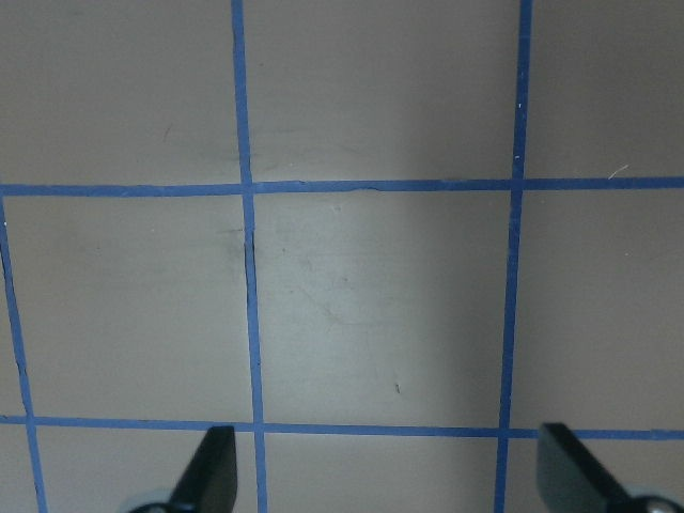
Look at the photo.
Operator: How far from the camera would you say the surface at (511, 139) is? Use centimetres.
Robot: 42.7cm.
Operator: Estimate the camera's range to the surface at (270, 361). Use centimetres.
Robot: 48.1cm.
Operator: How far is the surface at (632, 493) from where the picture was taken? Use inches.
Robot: 19.0in.
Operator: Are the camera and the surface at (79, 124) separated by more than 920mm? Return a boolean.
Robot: False
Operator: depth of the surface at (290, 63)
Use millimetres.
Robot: 427mm.
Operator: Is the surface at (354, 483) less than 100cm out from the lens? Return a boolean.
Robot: True
